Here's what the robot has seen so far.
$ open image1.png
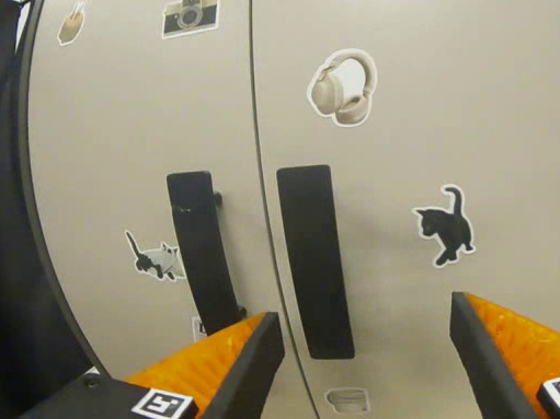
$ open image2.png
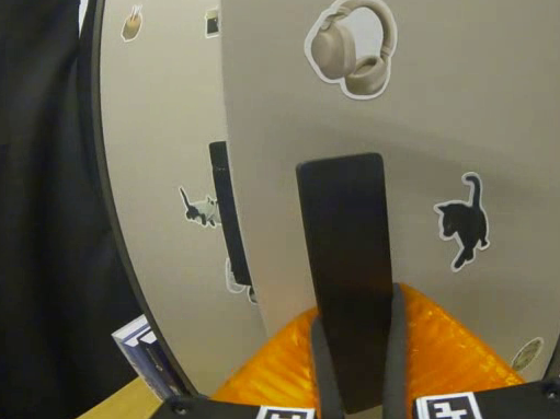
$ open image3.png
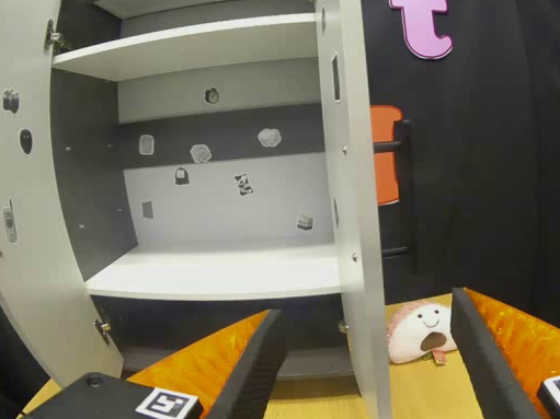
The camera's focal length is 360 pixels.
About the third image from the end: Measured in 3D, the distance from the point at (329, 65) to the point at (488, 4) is 127mm.
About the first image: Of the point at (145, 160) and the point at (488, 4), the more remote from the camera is the point at (145, 160).
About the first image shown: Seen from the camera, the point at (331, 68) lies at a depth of 214mm.
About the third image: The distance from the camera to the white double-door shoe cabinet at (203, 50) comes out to 575mm.
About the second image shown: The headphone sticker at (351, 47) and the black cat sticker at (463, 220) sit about 103mm from each other.
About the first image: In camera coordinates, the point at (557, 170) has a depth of 189mm.
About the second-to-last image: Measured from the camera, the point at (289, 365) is 105mm away.
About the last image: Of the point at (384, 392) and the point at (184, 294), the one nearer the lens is the point at (384, 392).
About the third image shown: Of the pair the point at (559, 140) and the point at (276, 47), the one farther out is the point at (559, 140).
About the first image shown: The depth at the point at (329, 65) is 214mm.
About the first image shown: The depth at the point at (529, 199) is 200mm.
